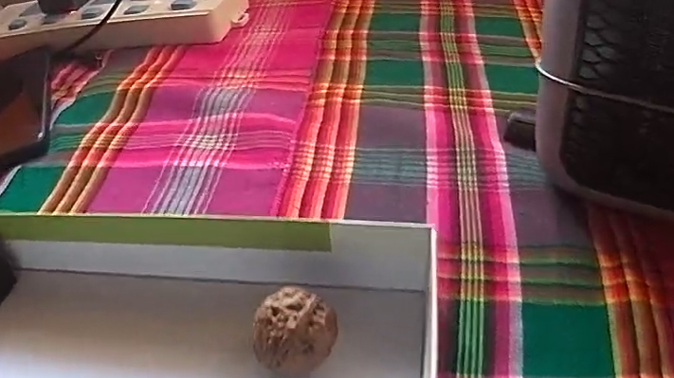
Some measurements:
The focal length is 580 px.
Query: Can you estimate how wide the walnut actually is?
Result: 0.029 m
Query: How far does the walnut lie from the point of view of this shot?
Result: 0.189 m
